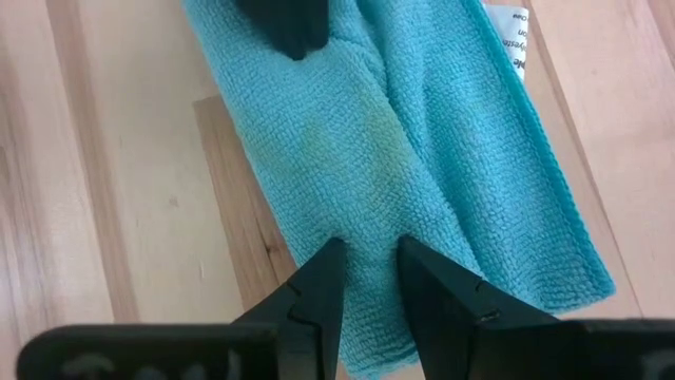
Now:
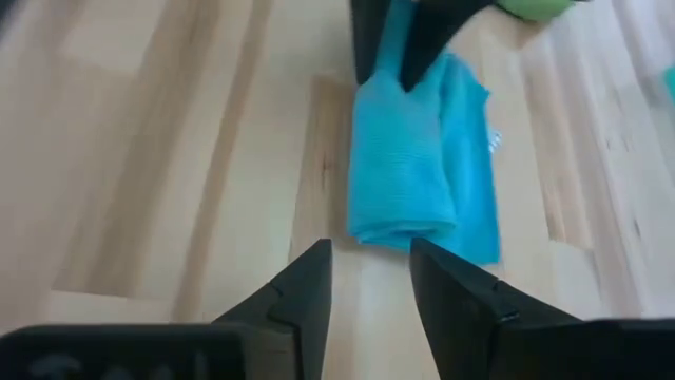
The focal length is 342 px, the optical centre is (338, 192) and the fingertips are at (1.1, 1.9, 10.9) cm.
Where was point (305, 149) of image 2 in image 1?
[225, 226]
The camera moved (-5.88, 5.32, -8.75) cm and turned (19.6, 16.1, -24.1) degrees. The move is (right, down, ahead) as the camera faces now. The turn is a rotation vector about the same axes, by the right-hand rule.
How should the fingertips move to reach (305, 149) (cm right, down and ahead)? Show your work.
Same point in image 1: (225, 226)
Lens distortion: small
Without the rotation = (225, 226) rotated by (-19.6, -16.1, 24.1) degrees = (58, 279)
Shift in x = 58 - 305 = -247 px
Pixels from centre = 58 - 338 = -280 px
Depth = (focal length · move right - pixels from centre · move ahead) / shift = (342 · (-5.88) - (-280) · (-8.75)) / (-247) = (-2010.96 - 2450) / (-247) = -4460.96 / (-247) = 18.1 cm
Right of the camera = (x - centre x) · depth / focal length = (305 - 338) · 18.1 / 342 = -1.7 cm
Down from the camera = (y - centre y) · depth / focal length = (149 - 192) · 18.1 / 342 = -2.3 cm
From the fingertips = (right, down, depth) - fingertips = (-1.7, -2.3, 18.1) - (1.1, 1.9, 10.9) = (-2.8, -4.2, 7.2) cm
Between the fingers? no
